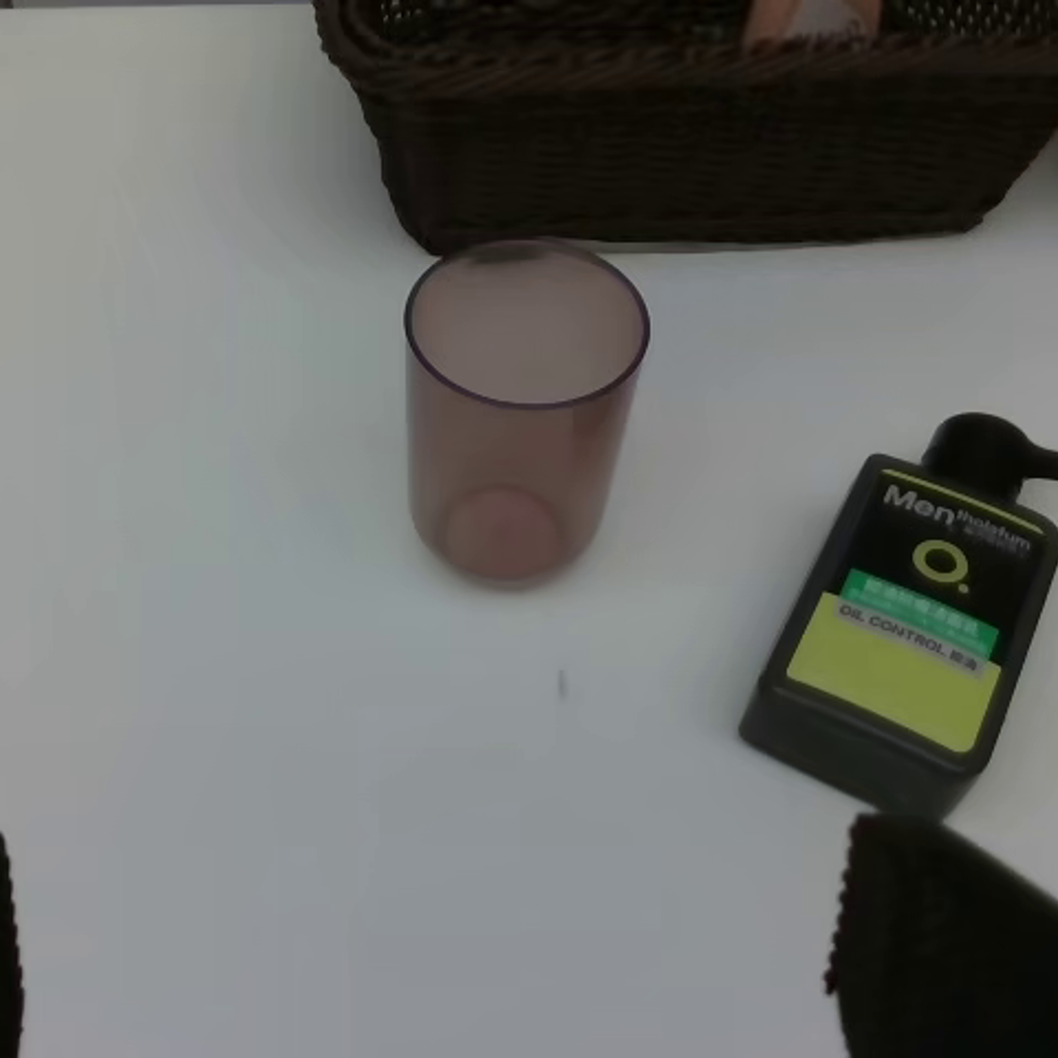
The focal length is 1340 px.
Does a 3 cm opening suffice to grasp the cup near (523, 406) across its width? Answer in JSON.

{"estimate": false}

